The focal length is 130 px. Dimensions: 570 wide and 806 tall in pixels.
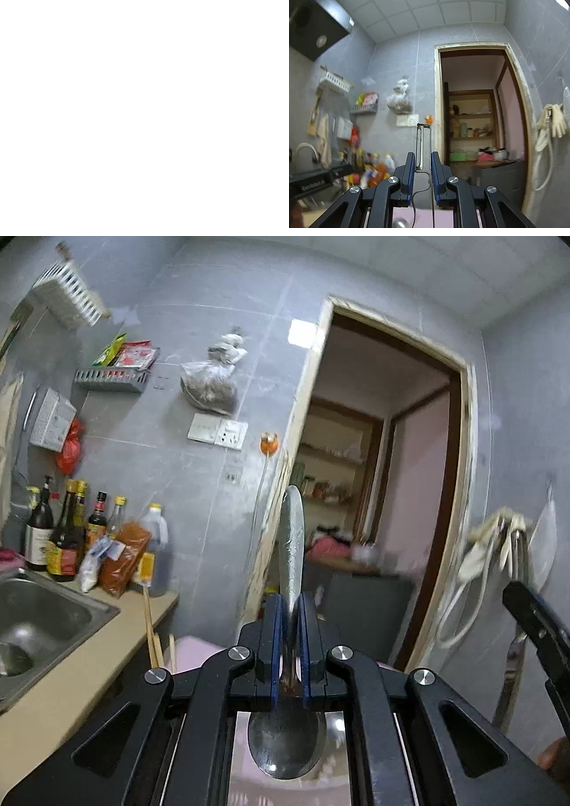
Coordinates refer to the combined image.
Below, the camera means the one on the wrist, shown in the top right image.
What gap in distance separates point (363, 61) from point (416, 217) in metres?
1.417

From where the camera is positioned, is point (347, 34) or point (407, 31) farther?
point (407, 31)

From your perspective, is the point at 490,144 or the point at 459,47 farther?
the point at 490,144

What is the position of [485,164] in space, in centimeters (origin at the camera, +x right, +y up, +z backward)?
(58.1, -50.2, -112.7)

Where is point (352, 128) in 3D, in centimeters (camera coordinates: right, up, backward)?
(-63.9, -11.1, -90.6)

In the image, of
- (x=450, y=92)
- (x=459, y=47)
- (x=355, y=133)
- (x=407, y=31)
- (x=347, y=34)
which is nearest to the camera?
(x=347, y=34)

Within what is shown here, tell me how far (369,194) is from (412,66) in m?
1.117

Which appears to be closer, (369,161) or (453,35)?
(369,161)

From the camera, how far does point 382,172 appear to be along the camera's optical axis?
0.718m

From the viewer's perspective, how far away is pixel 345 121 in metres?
0.834

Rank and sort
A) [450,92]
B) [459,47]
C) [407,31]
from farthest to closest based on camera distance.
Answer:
1. [450,92]
2. [407,31]
3. [459,47]

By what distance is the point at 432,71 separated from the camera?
99.7cm

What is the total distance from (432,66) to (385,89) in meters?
0.460

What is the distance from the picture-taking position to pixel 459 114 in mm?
2152

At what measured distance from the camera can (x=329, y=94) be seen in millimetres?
742

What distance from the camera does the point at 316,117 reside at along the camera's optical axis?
0.607 meters

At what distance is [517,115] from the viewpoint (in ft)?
3.963

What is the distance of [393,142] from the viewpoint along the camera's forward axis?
2.916ft

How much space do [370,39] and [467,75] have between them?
159.6cm

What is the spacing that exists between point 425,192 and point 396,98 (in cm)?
69.8

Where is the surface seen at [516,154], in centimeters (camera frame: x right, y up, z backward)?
(106.5, -45.4, -119.9)

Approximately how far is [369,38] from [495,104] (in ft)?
7.030

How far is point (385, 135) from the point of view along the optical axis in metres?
0.921
